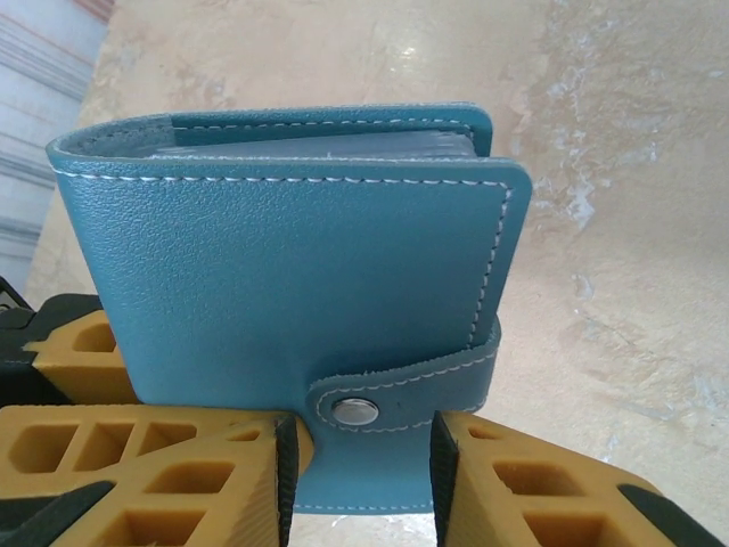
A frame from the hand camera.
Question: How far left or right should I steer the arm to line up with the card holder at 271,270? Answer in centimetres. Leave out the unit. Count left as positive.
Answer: 1.6

